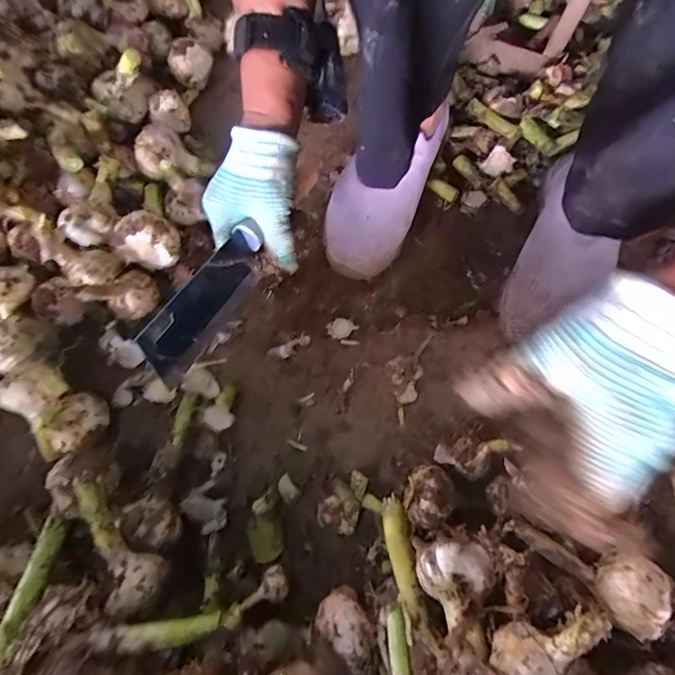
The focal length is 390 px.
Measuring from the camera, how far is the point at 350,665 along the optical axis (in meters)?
0.28

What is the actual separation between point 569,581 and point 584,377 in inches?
8.04

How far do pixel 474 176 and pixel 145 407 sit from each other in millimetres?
438

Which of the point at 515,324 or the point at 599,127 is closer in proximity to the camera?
the point at 599,127

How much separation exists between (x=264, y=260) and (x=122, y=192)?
212 mm

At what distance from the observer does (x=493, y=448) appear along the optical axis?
0.34 metres

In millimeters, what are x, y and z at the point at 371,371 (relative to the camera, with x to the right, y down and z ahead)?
(36, 36, 407)

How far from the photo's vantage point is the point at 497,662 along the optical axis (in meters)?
0.24

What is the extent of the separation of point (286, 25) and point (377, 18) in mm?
105

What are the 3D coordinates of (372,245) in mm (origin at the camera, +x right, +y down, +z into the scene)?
(37, -97, 418)

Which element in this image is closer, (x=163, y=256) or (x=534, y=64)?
(x=163, y=256)

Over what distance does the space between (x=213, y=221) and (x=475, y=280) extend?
0.28 metres

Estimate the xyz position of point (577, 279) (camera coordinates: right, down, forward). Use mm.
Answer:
(225, -55, 370)

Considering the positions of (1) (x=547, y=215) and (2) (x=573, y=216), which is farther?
(1) (x=547, y=215)

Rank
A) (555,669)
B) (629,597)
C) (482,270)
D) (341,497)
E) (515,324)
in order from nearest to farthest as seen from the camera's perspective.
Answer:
(555,669), (629,597), (341,497), (515,324), (482,270)

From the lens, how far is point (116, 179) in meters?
0.43

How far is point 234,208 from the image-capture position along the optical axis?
1.005ft

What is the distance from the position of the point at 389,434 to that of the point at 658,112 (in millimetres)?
308

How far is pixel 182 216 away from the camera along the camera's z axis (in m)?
0.43

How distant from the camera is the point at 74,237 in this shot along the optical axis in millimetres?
393

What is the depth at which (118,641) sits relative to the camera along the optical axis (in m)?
0.26

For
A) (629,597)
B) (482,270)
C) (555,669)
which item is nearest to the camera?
(555,669)

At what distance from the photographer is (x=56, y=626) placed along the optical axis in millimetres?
260
